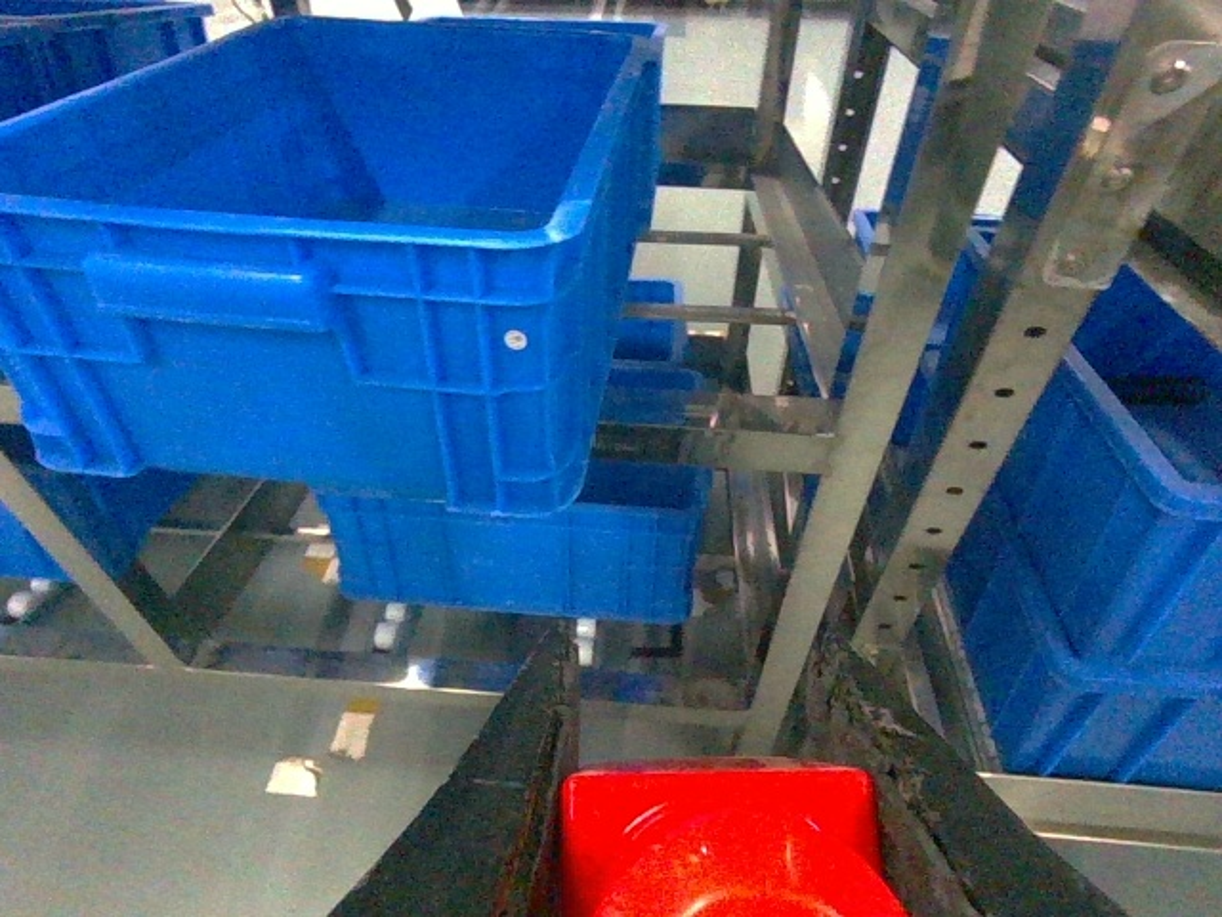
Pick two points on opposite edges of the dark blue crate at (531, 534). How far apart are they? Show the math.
Physical span ~ 39.9 cm
Endpoints: (331, 521), (697, 546)
Span in pixels = sqrt((697 - 331)**2 + (546 - 521)**2) = 367 px
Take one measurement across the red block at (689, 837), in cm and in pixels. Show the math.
Physical span ~ 3.1 cm
Endpoints: (562, 837), (877, 837)
Span in pixels = 877 - 562 = 315 px
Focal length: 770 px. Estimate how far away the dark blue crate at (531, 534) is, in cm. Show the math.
Depth = focal length * physical span / span in pixels = 770 * 39.9 / 367 = 83.7 cm
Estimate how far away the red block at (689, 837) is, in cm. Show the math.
Depth = focal length * physical span / span in pixels = 770 * 3.1 / 315 = 7.6 cm
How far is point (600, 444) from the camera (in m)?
0.515
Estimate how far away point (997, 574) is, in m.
0.713
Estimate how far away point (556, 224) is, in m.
0.329
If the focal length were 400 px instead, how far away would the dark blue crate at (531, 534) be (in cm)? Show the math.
Depth = focal length * physical span / span in pixels = 400 * 39.9 / 367 = 43.5 cm
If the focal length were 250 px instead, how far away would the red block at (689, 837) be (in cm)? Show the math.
Depth = focal length * physical span / span in pixels = 250 * 3.1 / 315 = 2.5 cm
